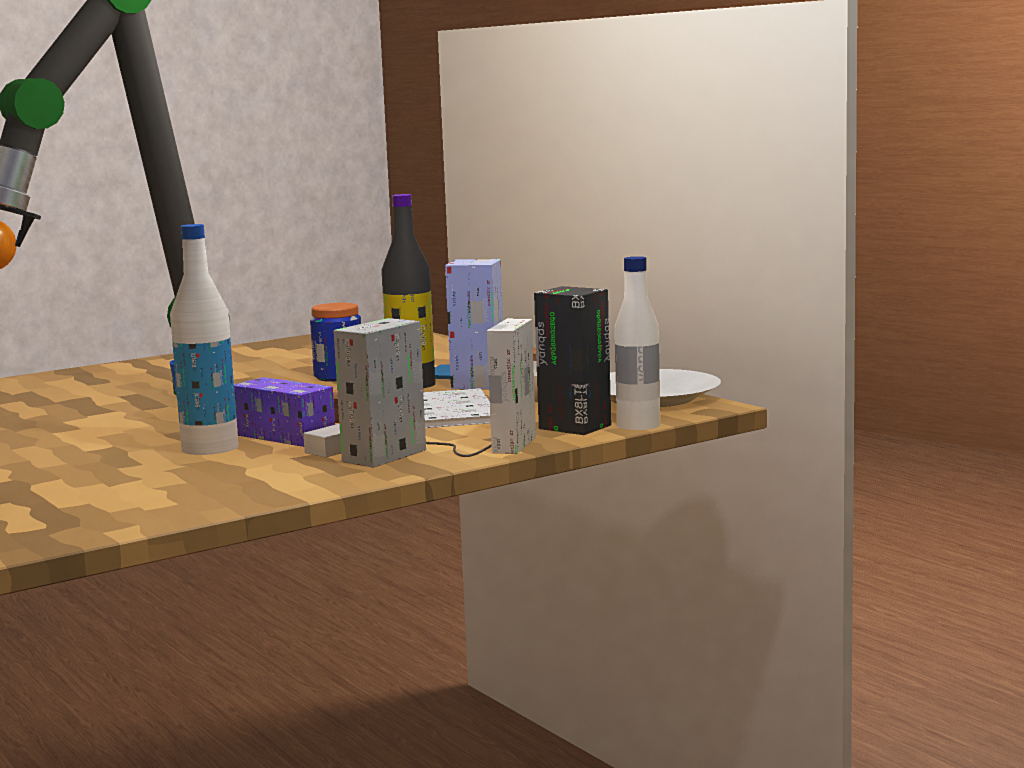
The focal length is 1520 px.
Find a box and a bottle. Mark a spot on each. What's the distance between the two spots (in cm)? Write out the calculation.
Box: at (511, 385), depth ≈ 194.6 cm
Bottle: at (202, 355), depth ≈ 199.7 cm
Gap across the image ≈ 40.7 cm
Depth gap = 199.7 - 194.6 = 5.1 cm
Total distance = sqrt(gap across the image^2 + depth gap^2) = sqrt(40.7^2 + 5.1^2) = 41.0 cm
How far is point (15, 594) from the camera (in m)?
3.993
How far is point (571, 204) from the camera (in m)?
2.732
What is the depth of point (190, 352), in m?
1.996
